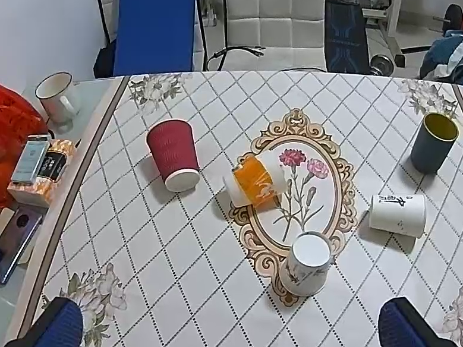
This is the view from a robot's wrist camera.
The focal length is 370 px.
Query: If a plate must go to the right of both the dark blue-grey cup seen at 433,142 and the mug in the image, which one must it go beside, the dark blue-grey cup seen at 433,142 or the mug?
Result: the dark blue-grey cup
Query: In the image, which direction should the mug be nudged to increase its distance from the dark blue-grey cup seen at 433,142, right or left?
Result: left
Query: If the orange cup seen at 254,181 were spun around to face directly toward the red paper cup seen at 172,155, which side of the picture would it be facing, left or right?
Result: left
Query: Trimming the image from the bottom edge upward, which of the dark blue-grey cup seen at 433,142 or the white floral cup seen at 308,263 stays visible longer?
Result: the dark blue-grey cup
Query: To tow the white floral cup seen at 308,263 toward the nearer side edge of the picture, do you pull it right?
Result: yes
Query: Does moving the white floral cup seen at 308,263 to the image centre require decreasing its x-coordinate?
Result: yes
